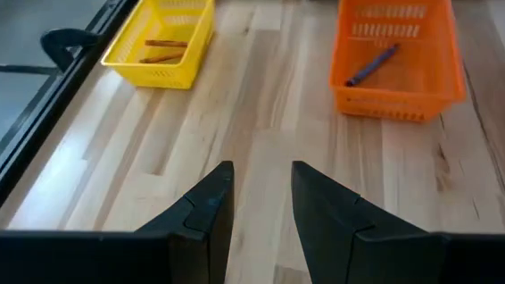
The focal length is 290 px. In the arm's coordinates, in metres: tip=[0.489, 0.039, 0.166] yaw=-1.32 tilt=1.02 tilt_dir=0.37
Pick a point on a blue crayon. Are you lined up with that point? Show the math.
Blue crayon: pixel (381, 59)
Spot straight below the gripper: (292, 271)
Gap right in the picture ≈ 0.130 m
Gap up in the picture ≈ 0.218 m
Picture right, in the arm's axes = (cos(yaw), sin(yaw)) = (cos(-1.32), sin(-1.32)) = (0.248, -0.969)
Picture up, in the arm's axes = (-sin(yaw), cos(yaw)) = (0.969, 0.248)
Move = gap right × picture right + gap up × picture up = 0.130 × (0.248, -0.969) + 0.218 × (0.969, 0.248) = (0.243, -0.072) m
New position = tip + move = (0.489, 0.039) + (0.243, -0.072) = (0.732, -0.033) m
Distance to move = √(0.243² + (-0.072)²) = 0.253 m
Lined up (within 0.02 m)? 0.253 ≥ 0.02, so no
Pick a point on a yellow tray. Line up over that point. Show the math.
Yellow tray: pixel (170, 16)
Spot straight below the gripper: (292, 271)
Gap right in the picture ≈ -0.142 m
Gap up in the picture ≈ 0.355 m
Picture right, in the arm's axes = (cos(yaw), sin(yaw)) = (cos(-1.32), sin(-1.32)) = (0.248, -0.969)
Picture up, in the arm's axes = (-sin(yaw), cos(yaw)) = (0.969, 0.248)
Move = gap right × picture right + gap up × picture up = -0.142 × (0.248, -0.969) + 0.355 × (0.969, 0.248) = (0.309, 0.226) m
New position = tip + move = (0.489, 0.039) + (0.309, 0.226) = (0.798, 0.265) m
Distance to move = √(0.309² + 0.226²) = 0.383 m
Lined up already (within 0.02 m)? 0.383 ≥ 0.02, so no
